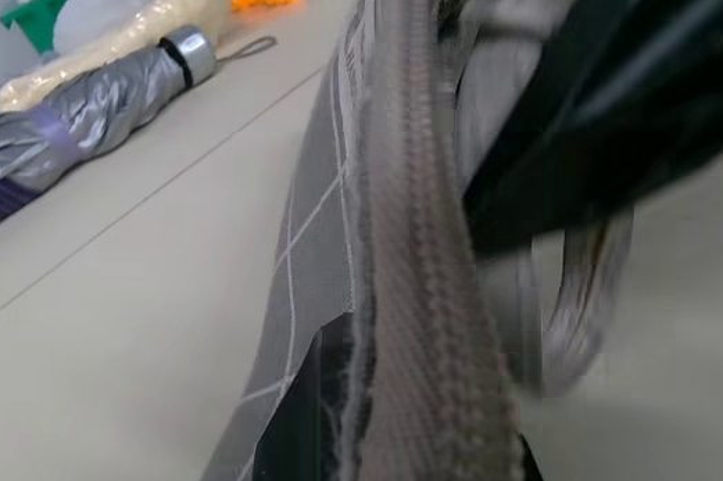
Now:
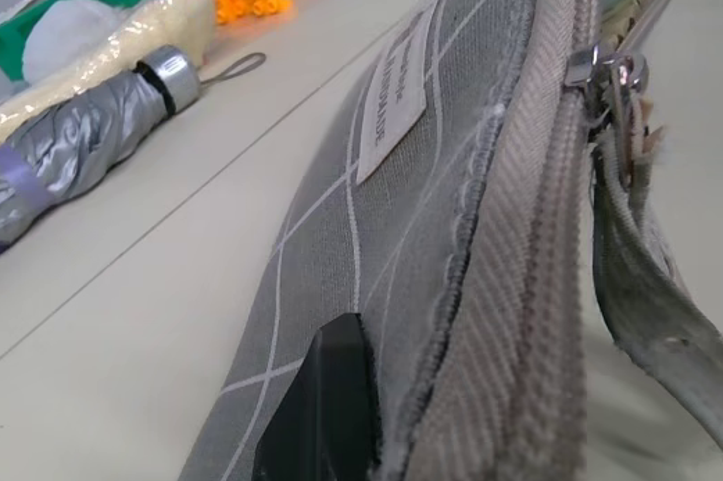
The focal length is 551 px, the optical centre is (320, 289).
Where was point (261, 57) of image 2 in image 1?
[271, 40]
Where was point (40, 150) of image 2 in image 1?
[73, 109]
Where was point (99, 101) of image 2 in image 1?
[126, 70]
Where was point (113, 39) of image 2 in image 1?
[140, 16]
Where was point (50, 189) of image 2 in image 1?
[80, 145]
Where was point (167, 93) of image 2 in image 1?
[186, 67]
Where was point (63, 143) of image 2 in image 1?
[93, 105]
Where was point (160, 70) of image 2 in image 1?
[181, 46]
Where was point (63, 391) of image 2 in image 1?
[98, 299]
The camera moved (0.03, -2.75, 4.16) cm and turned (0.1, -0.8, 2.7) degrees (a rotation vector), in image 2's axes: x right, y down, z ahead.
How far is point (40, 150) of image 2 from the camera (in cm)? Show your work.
Same point in image 1: (73, 109)
Lens distortion: small
Without the rotation = (73, 109) rotated by (-0.1, 0.8, -2.7) degrees = (74, 123)
Disparity in x = 74 - 40 = 34 px
Pixels from centre = 74 - 320 = -246 px
Depth = (focal length * move right - pixels from centre * move ahead) / disparity = (551 * 0.03 - (-246) * 4.16) / 34 = (16.53 - (-1023.36)) / 34 = 1039.89 / 34 = 30.6 cm
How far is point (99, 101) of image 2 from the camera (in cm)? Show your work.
Same point in image 1: (126, 70)
Lens distortion: small
Without the rotation = (126, 70) rotated by (-0.1, 0.8, -2.7) degrees = (125, 81)
Disparity in x = 125 - 99 = 26 px
Pixels from centre = 125 - 320 = -195 px
Depth = (focal length * move right - pixels from centre * move ahead) / disparity = (551 * 0.03 - (-195) * 4.16) / 26 = (16.53 - (-811.2)) / 26 = 827.73 / 26 = 31.8 cm
